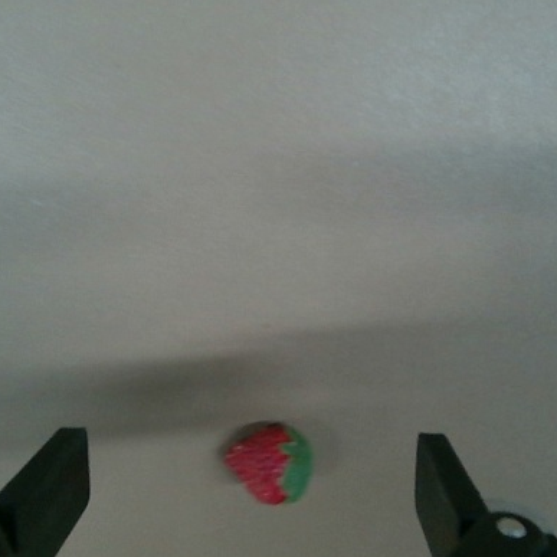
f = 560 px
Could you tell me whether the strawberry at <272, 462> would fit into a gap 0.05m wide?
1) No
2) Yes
2

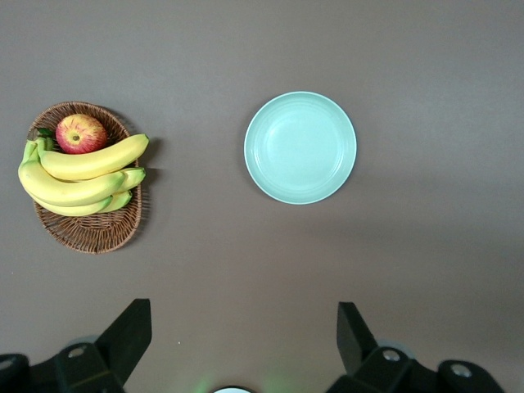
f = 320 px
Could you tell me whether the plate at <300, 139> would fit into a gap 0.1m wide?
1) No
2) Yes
1

